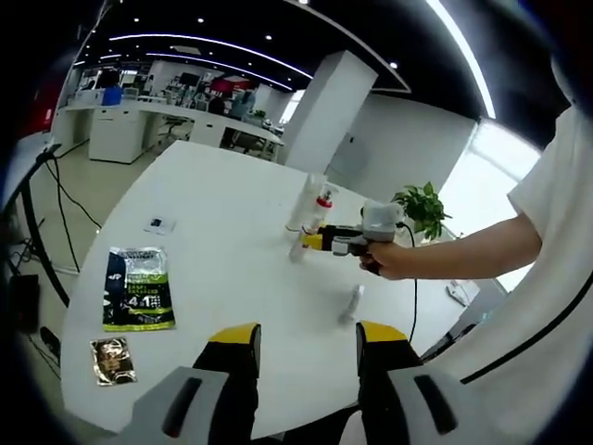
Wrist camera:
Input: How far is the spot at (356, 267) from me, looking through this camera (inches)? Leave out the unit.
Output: 21.2
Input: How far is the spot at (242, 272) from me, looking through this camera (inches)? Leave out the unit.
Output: 13.4
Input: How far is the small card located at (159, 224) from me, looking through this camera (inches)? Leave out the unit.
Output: 12.5
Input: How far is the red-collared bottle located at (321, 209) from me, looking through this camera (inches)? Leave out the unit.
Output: 18.5
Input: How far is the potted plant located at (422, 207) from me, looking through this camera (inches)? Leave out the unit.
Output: 37.9
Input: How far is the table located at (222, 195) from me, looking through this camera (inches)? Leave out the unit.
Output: 21.0
